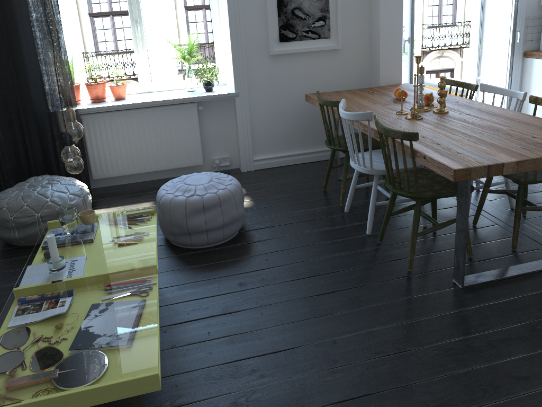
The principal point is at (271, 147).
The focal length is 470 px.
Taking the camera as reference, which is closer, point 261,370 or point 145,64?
point 261,370

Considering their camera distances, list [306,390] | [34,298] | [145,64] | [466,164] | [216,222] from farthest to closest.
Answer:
[34,298], [145,64], [216,222], [466,164], [306,390]

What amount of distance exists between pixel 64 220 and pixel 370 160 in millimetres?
1821

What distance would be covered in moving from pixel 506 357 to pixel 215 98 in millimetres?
2990

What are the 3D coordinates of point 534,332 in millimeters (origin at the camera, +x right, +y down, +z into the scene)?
(1193, 834, 2108)

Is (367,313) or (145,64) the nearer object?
(367,313)

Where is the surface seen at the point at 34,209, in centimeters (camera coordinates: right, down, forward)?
(-159, 42, 314)

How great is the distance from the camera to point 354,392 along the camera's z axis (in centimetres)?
184

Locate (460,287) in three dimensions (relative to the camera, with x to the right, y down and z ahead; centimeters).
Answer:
(100, 73, 246)

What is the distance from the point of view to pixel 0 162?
3.75 m

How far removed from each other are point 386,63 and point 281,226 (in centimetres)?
195

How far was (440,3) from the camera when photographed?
13.6 meters

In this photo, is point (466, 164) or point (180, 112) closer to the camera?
point (466, 164)

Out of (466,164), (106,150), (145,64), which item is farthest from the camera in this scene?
(145,64)

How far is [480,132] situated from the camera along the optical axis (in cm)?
270

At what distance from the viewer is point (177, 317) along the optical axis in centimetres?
238

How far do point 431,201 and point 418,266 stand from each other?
1.55ft

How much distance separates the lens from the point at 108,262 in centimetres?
1027

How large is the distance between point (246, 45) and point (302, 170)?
49.6 inches

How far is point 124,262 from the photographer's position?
10196 mm

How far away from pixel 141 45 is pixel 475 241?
10.8ft

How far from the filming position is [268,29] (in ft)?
13.6

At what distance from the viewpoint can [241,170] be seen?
14.6 feet
